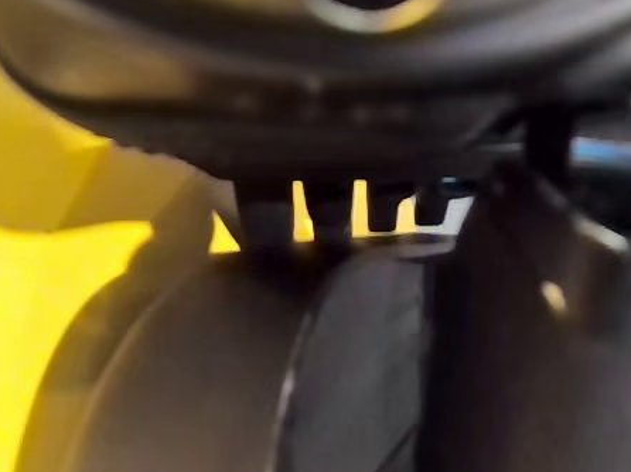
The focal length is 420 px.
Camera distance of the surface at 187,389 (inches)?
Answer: Roughly 2.5 in
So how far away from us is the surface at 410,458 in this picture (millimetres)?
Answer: Roughly 69 mm
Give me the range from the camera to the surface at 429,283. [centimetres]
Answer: Roughly 6.8 cm
